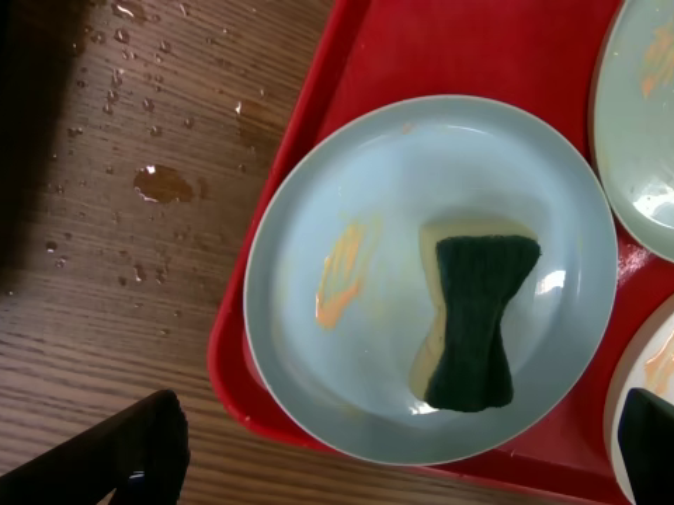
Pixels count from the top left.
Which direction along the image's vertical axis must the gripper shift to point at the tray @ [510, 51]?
Up
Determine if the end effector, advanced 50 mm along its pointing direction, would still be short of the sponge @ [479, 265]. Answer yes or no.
Yes
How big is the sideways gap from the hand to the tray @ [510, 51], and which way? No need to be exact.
51 mm right
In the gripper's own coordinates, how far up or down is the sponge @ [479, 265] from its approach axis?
21 mm down
